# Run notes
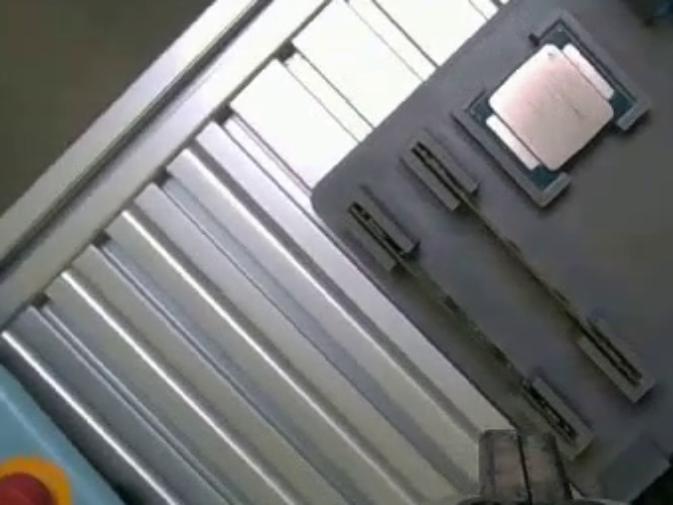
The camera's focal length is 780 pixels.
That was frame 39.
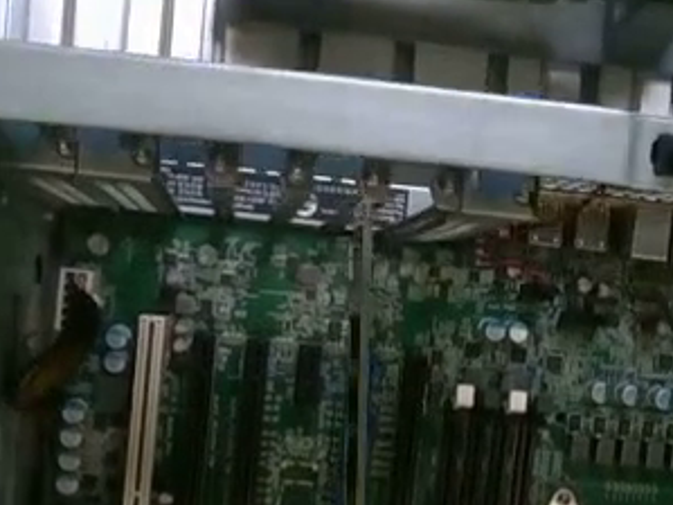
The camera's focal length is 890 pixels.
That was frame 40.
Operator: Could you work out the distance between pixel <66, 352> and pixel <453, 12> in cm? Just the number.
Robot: 21.0
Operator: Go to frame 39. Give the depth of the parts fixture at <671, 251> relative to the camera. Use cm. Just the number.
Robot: 32.6
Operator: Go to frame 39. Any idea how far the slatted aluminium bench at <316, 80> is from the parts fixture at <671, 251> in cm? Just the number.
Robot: 17.7
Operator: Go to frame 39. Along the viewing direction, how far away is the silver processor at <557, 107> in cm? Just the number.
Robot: 31.7
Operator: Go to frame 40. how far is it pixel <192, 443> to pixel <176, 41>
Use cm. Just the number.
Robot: 16.2
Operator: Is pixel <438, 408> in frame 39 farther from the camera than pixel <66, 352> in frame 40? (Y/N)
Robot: Y
